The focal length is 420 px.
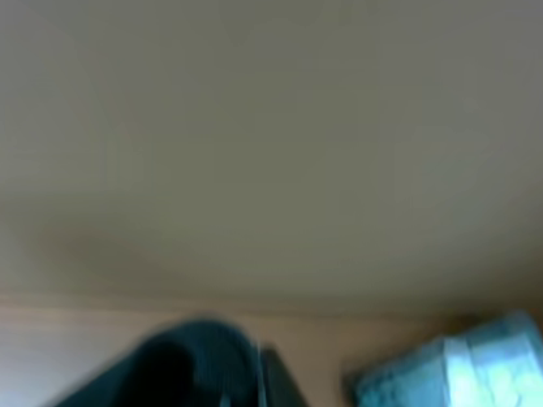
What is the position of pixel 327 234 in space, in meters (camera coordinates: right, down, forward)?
(0.068, 0.038, 0.518)

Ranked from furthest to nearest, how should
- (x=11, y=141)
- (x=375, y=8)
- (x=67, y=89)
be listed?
(x=11, y=141)
(x=67, y=89)
(x=375, y=8)

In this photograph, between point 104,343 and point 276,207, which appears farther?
point 104,343

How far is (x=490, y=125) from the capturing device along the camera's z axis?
1.294ft

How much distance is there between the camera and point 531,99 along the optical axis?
37.4 cm

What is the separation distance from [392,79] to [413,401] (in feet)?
1.12

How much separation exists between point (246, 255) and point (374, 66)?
297mm

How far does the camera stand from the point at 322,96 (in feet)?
1.25

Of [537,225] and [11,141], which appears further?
[537,225]

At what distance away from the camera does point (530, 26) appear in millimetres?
329

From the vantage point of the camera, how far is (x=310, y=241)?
20.80 inches

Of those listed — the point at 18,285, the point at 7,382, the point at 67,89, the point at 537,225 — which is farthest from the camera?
the point at 18,285

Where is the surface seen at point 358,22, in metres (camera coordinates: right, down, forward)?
(0.068, -0.141, 0.332)

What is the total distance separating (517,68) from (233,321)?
47.7cm

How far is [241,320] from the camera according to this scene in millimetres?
634

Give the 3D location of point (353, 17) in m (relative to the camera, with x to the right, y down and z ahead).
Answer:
(0.063, -0.144, 0.330)

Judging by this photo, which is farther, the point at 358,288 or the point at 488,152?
the point at 358,288

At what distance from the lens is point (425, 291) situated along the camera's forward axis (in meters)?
0.59

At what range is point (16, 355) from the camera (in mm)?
603

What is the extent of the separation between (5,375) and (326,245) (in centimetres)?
49.2

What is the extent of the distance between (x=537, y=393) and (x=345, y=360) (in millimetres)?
220

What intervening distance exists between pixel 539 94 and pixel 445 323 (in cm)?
36.6

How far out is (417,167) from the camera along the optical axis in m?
0.43
